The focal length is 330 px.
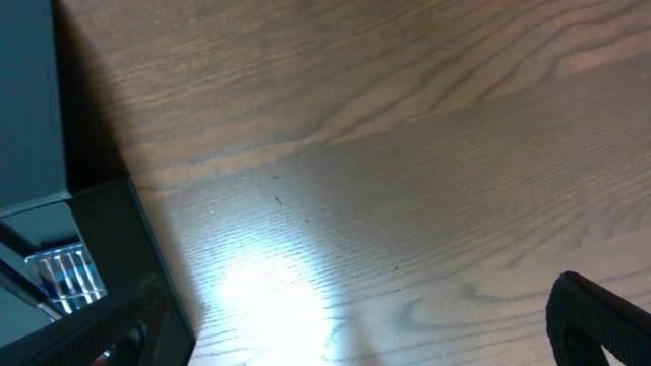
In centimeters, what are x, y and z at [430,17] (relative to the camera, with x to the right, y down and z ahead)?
(9.7, -14.7, 29.5)

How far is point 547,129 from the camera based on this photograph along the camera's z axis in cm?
32.5

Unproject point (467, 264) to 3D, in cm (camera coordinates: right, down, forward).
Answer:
(15.2, 8.8, 34.6)

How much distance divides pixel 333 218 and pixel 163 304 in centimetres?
23.5

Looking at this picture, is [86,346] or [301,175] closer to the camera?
[86,346]

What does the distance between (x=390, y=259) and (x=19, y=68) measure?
347 mm

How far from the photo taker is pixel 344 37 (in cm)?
29.1

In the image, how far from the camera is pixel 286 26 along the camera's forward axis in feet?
0.937

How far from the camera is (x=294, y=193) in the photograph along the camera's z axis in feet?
1.029

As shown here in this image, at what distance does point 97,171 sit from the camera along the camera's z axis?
29.4cm

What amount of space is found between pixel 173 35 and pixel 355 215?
0.748 ft

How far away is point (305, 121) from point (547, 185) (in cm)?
25.7

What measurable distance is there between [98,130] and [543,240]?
1.478ft

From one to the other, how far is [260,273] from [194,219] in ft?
0.273

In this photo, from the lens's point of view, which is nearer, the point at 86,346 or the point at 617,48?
the point at 86,346

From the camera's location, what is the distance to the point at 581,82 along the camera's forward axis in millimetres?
319

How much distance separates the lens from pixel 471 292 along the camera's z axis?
0.352 metres

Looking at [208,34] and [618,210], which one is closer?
[208,34]

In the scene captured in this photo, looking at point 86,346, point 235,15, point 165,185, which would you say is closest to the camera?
point 86,346

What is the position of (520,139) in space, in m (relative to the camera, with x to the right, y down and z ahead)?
(0.196, -0.041, 0.324)

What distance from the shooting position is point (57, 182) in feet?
0.708

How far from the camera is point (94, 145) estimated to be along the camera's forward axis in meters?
0.290

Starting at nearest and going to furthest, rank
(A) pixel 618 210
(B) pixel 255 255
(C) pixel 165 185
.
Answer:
1. (C) pixel 165 185
2. (B) pixel 255 255
3. (A) pixel 618 210
